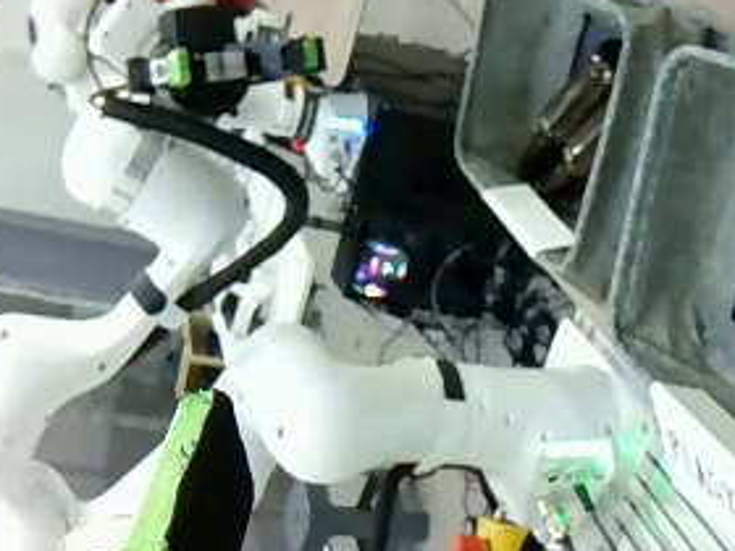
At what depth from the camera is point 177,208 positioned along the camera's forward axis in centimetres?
76.0

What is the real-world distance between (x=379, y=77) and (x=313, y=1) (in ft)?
0.92

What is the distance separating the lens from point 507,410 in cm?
100.1

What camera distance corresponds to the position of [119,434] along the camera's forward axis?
4.42m

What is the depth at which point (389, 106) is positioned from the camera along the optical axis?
5.935ft

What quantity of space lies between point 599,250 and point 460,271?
1.88 m

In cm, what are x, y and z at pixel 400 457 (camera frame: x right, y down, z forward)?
(3.2, 18.8, 97.3)

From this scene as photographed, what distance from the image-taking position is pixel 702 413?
0.58 m

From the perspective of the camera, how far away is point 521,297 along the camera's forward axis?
8.358ft

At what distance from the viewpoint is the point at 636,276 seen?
0.66 metres

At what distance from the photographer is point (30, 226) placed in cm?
553.7

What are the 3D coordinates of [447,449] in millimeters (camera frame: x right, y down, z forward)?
(82, 185, 999)

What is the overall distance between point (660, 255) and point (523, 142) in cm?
32.0

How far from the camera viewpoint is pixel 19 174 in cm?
544.5

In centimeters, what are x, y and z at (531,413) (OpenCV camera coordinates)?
(17.2, 14.8, 100.3)
